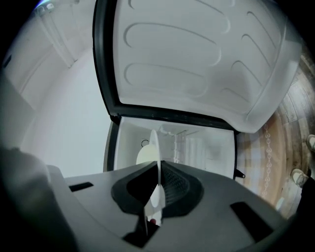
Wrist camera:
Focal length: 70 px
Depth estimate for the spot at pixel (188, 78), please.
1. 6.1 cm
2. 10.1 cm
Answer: 2. 10.1 cm
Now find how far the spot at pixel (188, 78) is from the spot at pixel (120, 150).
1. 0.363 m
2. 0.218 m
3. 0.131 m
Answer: 2. 0.218 m
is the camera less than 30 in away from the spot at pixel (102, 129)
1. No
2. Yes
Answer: 2. Yes
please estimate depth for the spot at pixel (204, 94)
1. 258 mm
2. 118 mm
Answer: 2. 118 mm
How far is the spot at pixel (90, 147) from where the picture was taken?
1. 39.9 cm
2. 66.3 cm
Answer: 1. 39.9 cm
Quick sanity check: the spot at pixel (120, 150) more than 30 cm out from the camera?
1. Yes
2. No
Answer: 2. No
